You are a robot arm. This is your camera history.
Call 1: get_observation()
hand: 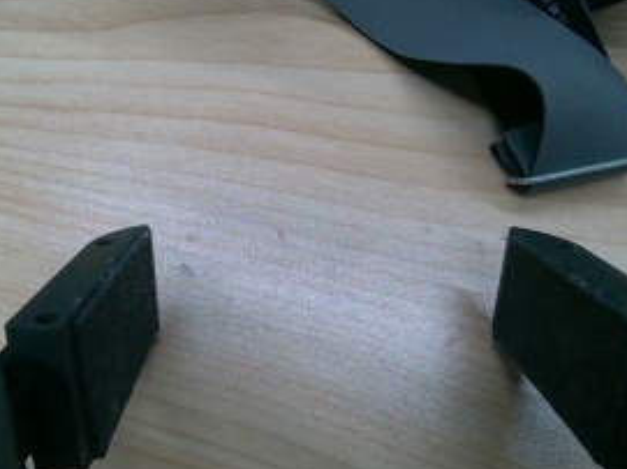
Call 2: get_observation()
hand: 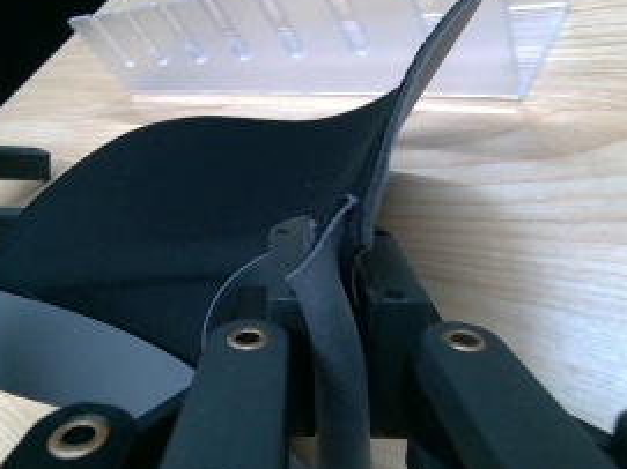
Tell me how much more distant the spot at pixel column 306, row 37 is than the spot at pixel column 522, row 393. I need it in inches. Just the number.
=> 7.0
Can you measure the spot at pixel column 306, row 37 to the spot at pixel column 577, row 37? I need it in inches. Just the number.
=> 4.7
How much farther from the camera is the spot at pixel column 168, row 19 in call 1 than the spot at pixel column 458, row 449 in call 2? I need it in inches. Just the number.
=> 3.5
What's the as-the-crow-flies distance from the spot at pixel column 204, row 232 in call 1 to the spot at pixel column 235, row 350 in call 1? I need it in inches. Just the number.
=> 1.1
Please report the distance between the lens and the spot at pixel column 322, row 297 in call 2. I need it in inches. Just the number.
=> 3.1
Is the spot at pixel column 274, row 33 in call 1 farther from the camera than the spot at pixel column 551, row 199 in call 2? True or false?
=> false
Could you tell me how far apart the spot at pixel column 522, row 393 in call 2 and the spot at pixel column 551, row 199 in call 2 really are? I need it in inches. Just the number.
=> 5.2
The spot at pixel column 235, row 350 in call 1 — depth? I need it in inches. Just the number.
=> 4.0
